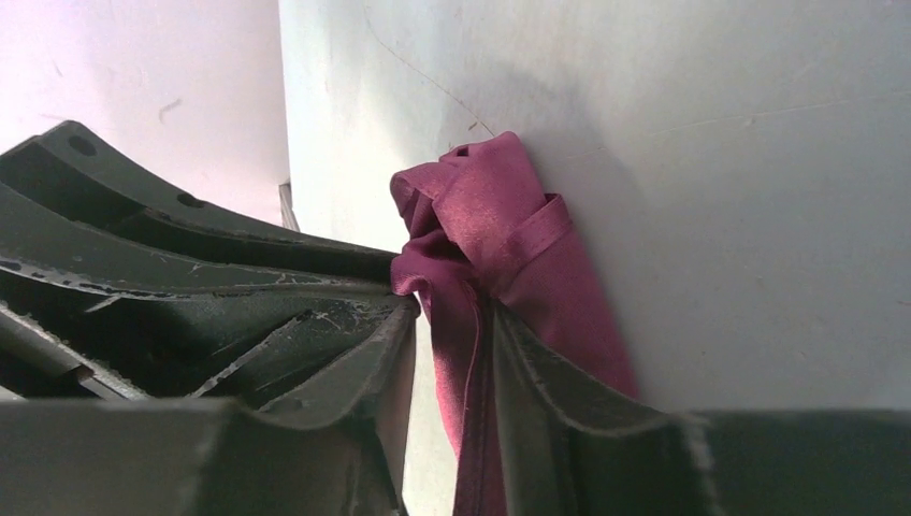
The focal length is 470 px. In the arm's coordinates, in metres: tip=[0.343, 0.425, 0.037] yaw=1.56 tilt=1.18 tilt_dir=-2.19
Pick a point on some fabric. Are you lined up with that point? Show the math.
Fabric: pixel (494, 247)
Spot straight below the gripper: (510, 298)
Error right in the image ~ 0.020 m, after correcting for the viewing angle (in raw pixels, the point is left of the landing spot)
Error up in the image ~ 0.026 m
Image right, in the arm's axes = (cos(yaw), sin(yaw)) = (cos(1.56), sin(1.56)) = (0.011, 1.000)
Image up, in the arm's axes = (-sin(yaw), cos(yaw)) = (-1.000, 0.011)
Move = error right * image right + error up * image up = 0.020 * (0.011, 1.000) + 0.026 * (-1.000, 0.011) = (-0.026, 0.020) m
Target = tip + move = (0.343, 0.425) + (-0.026, 0.020) = (0.317, 0.445) m
Length of the move = sqrt((-0.026)**2 + 0.020**2) = 0.033 m
Lined up (within 0.02 m)? 0.033 >= 0.02, so no
